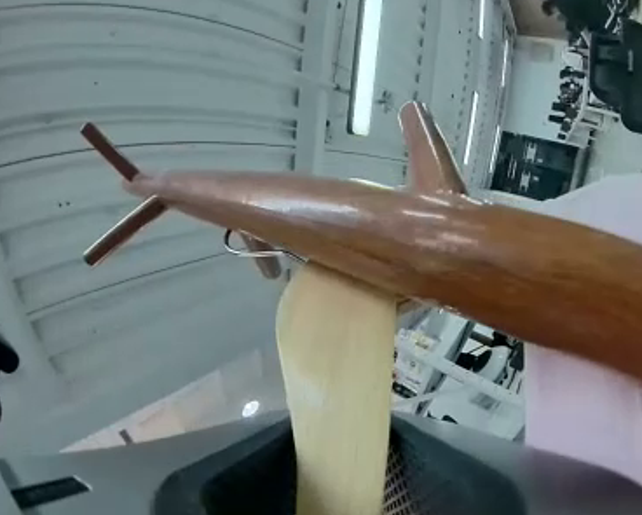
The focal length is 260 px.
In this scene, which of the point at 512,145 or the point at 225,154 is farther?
the point at 512,145

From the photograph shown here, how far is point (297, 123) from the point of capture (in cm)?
190.1

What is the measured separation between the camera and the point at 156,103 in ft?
3.92

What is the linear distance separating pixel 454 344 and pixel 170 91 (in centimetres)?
194.5

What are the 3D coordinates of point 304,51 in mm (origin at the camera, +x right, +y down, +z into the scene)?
(-143, -1525, 1703)

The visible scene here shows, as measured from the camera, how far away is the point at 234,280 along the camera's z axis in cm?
192.2

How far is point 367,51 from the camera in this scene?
1.65 metres

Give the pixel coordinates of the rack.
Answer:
[515,267]

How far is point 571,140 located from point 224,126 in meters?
6.37

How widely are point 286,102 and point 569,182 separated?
19.208ft

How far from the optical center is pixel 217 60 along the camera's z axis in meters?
1.34

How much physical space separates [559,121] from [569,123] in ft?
0.73

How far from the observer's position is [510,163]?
4.88 m

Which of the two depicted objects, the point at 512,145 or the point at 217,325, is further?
the point at 512,145

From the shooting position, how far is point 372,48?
167.4 cm

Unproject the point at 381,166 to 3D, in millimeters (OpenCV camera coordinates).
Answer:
(680, -1050, 2915)

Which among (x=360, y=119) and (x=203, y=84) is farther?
(x=360, y=119)

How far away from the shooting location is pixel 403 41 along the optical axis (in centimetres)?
247.0
